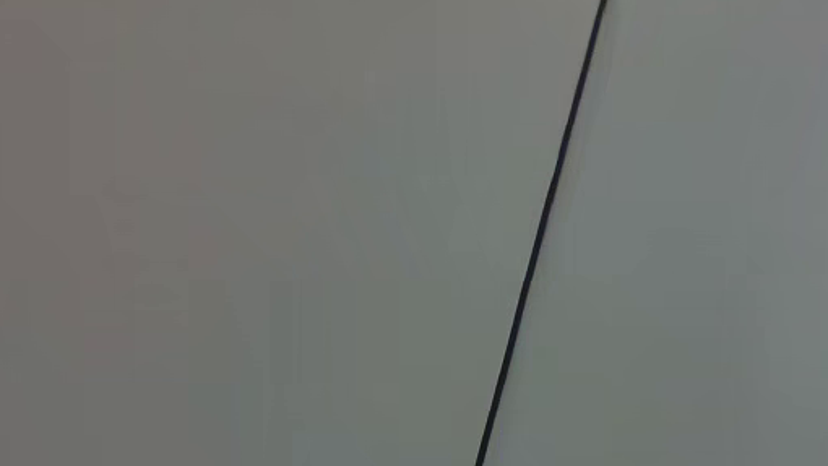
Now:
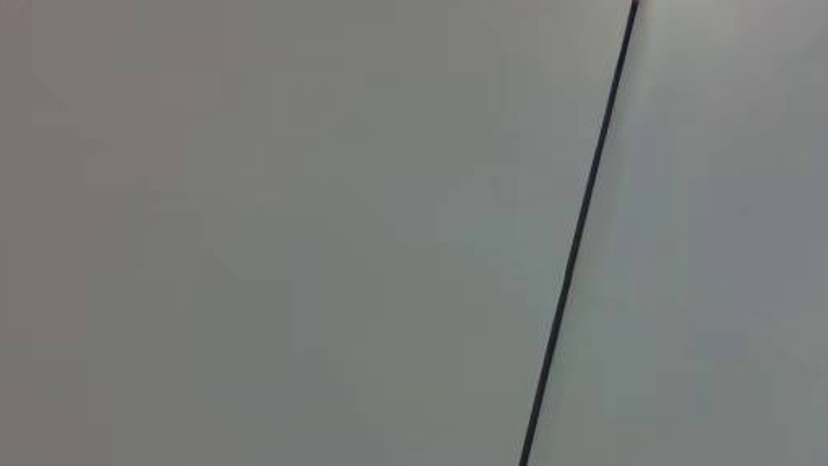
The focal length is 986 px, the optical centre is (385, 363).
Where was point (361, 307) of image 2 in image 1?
[361, 185]
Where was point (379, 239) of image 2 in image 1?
[378, 118]
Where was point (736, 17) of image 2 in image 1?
out of view
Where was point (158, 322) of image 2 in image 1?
[167, 192]
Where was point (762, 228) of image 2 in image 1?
[739, 119]
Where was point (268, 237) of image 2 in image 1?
[272, 113]
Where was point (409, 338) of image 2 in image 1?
[407, 216]
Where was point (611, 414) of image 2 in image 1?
[592, 293]
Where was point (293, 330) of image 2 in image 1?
[296, 205]
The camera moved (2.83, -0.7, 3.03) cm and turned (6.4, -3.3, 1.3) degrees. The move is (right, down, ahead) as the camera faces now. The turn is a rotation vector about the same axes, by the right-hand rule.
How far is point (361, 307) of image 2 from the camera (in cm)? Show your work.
Match in image 1: (361, 185)
Lens distortion: small
Without the rotation = (361, 185) rotated by (-6.4, 3.3, -1.3) degrees = (415, 297)
Parallax in x = 415 − 361 = 54 px
Pixels from centre = 415 − 385 = 30 px
Depth = (focal length × move right − pixels from centre × move ahead) / parallax = (986 × 2.83 − 30 × 3.03) / 54 = (2790.38 − 90.9) / 54 = 2699.48 / 54 = 50.0 cm
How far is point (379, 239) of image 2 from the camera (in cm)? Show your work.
Match in image 1: (378, 118)
Lens distortion: small
Without the rotation = (378, 118) rotated by (-6.4, 3.3, -1.3) degrees = (430, 232)
Parallax in x = 430 − 379 = 51 px
Pixels from centre = 430 − 385 = 45 px
Depth = (focal length × move right − pixels from centre × move ahead) / parallax = (986 × 2.83 − 45 × 3.03) / 51 = (2790.38 − 136.35) / 51 = 2654.03 / 51 = 52.0 cm
